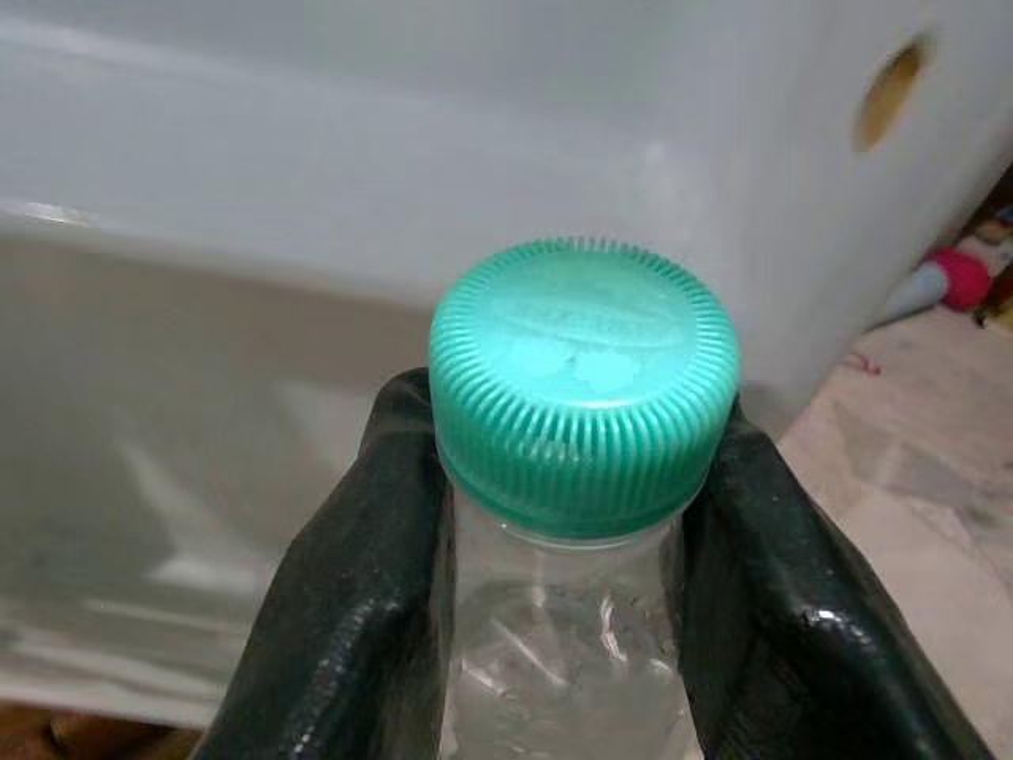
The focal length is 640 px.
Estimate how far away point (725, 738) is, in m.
0.069
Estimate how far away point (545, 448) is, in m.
0.060
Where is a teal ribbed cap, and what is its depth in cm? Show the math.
Pixel: (586, 355)
Edge pixels: (431, 388), (735, 388)
Span in pixels = 735 - 431 = 304 px
Physical span ≈ 3.2 cm
Distance from the camera = focal length · physical span / span in pixels = 640 · 3.2 / 304 = 6.7 cm
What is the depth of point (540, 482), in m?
0.062
